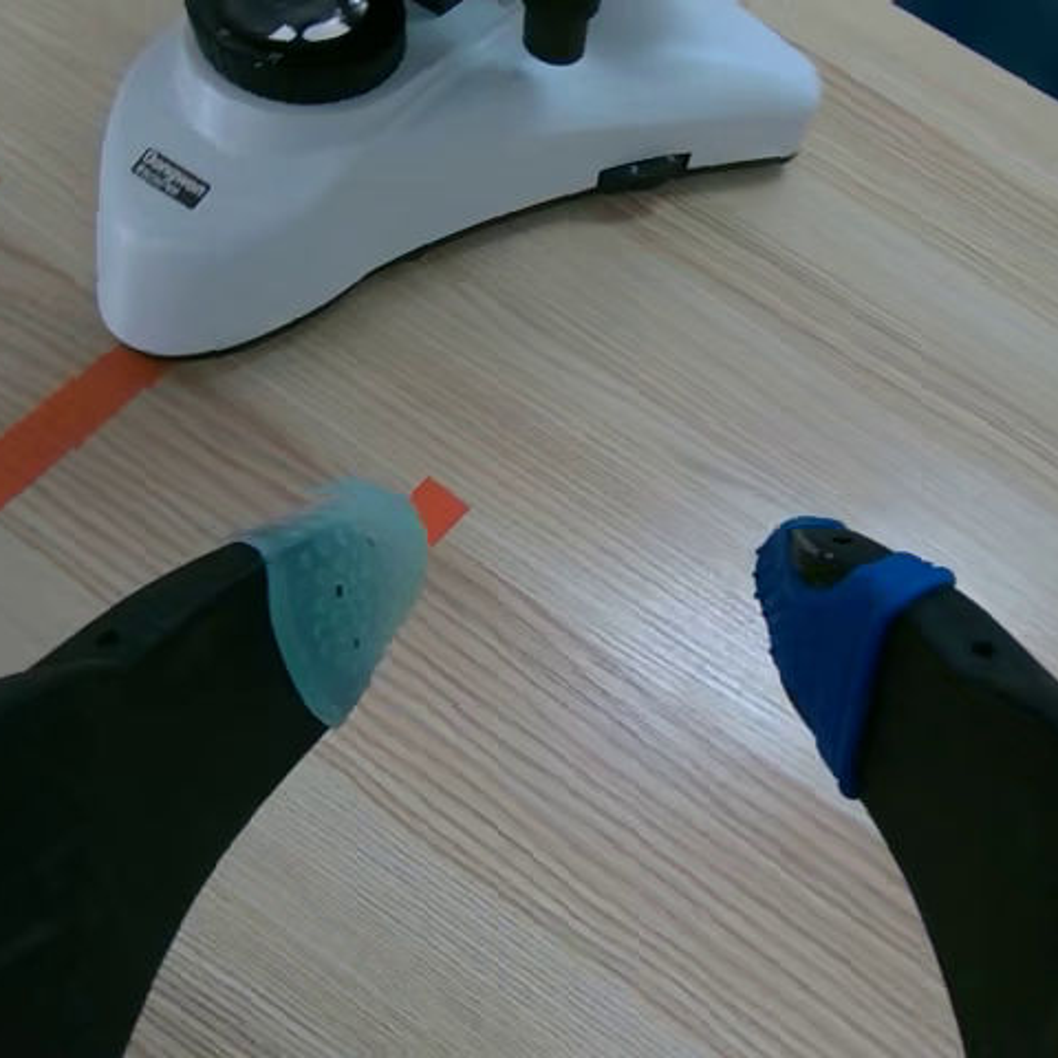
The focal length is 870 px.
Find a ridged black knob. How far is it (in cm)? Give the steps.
Pixel: (283, 49)
Opposite edges: (203, 51), (404, 51)
Span in pixels = 404 − 203 = 201 px
True span ≈ 5.8 cm
Distance = focal length × true span / span in pixels = 870 × 5.8 / 201 = 25.1 cm
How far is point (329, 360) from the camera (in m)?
0.311
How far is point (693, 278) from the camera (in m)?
0.362
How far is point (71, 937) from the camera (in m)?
0.081
